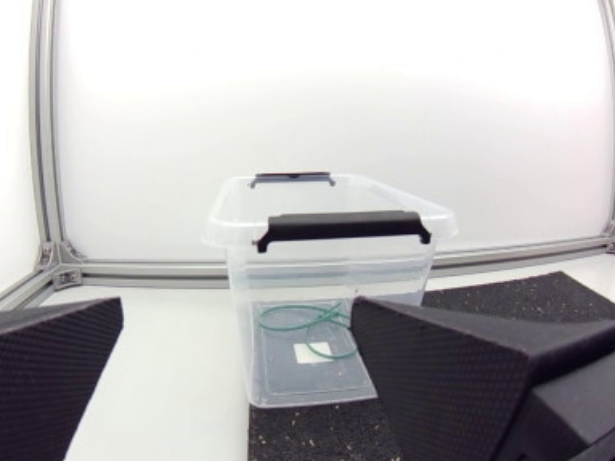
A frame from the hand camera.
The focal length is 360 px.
Which is nearest the camera out of the point at <541, 164> and the point at <413, 416>?
point at <413, 416>
What is the depth value of the point at <522, 264>? Give it in cm. Digits only.
68.0
Tell me how far into the scene the point at <458, 20> sits, measured from the camera. Give it in cm. Digits only.
59.0
Give the range difference of the point at <172, 323> relative to the point at <280, 243>. Give it in cm. Digits only.
21.8
So how far is the point at <363, 440> from the point at <413, 416>? Give it in cm. Digits only.
23.0
Straight-line distance, the point at <541, 164> to the point at <522, 264>? Give it in cm. Digits only.
22.1
Estimate how far from the lens the point at <363, 440> is. Give it in cm. Digits only.
26.3
Work out how far the point at <172, 323> is from the point at <280, 243>. Give it in cm. Digits only.
29.7
